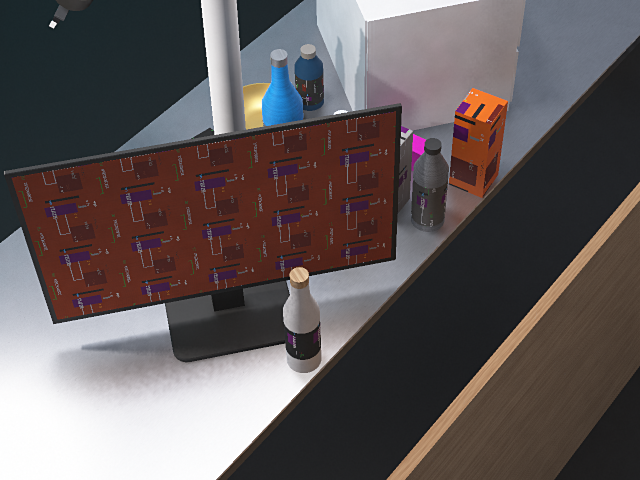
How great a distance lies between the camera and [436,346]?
110.40 inches

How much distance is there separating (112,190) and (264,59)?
2.695 feet

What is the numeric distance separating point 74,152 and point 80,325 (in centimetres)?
124.1

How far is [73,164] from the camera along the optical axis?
1739 millimetres

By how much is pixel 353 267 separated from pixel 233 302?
0.22 m

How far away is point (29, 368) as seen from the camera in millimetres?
2035

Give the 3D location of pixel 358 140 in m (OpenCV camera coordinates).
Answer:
(0.059, -0.153, 1.831)

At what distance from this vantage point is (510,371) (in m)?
1.81

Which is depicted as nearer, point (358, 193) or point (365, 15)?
point (358, 193)

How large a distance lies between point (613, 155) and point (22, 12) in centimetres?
181.5

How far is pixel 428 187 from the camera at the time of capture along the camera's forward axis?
2.12 meters

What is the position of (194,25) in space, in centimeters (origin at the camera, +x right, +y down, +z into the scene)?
(-37.7, -64.5, 357.7)

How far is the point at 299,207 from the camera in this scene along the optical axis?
1.92 metres

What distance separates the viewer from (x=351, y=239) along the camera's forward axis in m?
2.01

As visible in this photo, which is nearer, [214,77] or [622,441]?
[214,77]

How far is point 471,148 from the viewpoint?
7.162 ft

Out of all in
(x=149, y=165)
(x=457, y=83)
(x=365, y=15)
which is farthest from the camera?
(x=457, y=83)
